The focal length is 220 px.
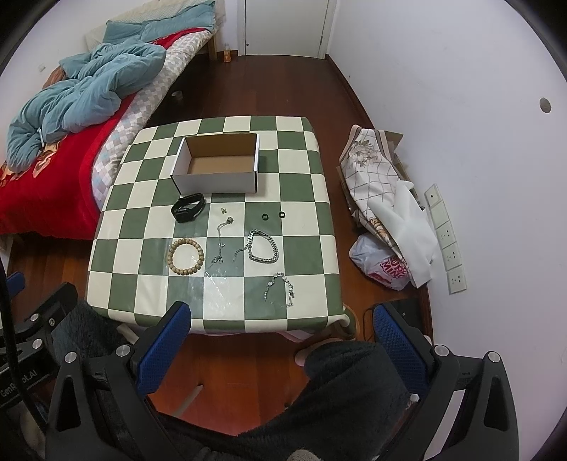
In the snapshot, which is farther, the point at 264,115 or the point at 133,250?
the point at 264,115

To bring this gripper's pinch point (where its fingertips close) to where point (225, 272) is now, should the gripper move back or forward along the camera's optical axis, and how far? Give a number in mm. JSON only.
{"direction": "forward", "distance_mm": 267}

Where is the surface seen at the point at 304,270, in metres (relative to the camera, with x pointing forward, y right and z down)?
(0.410, 0.043, 0.056)

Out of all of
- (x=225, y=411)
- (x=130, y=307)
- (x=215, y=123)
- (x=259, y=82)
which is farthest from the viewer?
(x=259, y=82)

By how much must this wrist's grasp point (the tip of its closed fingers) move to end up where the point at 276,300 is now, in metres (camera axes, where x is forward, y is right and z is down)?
(0.255, -0.012, 0.071)

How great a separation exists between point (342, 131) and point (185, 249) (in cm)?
124.0

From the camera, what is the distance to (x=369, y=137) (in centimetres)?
78.9

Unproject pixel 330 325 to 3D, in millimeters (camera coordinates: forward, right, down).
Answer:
(394, 94, 163)

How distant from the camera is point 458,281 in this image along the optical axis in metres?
0.600

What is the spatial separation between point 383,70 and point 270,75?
39.77 inches

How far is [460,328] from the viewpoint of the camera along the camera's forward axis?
55.8cm

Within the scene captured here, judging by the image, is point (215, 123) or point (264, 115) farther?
point (264, 115)

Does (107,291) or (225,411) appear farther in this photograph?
(225,411)

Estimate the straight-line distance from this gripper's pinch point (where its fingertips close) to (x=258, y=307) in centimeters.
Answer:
26.4

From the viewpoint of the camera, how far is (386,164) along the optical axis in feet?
2.763

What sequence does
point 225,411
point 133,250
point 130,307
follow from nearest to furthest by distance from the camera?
point 130,307 < point 133,250 < point 225,411

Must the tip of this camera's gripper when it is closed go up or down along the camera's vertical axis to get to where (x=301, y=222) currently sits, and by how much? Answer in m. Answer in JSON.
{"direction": "up", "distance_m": 0.075}

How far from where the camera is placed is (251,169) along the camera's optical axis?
0.491 meters

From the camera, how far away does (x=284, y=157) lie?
0.515 metres

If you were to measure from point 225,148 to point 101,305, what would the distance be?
465mm

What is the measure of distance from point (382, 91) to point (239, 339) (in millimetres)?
1488

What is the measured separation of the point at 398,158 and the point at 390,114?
0.282 m

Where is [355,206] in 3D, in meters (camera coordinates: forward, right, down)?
(0.831, 0.293, -0.138)

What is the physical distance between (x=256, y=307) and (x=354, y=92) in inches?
67.27

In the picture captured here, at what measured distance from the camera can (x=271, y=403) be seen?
0.654 m

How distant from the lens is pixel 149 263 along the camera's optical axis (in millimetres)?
387

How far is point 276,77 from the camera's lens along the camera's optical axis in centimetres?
147.7
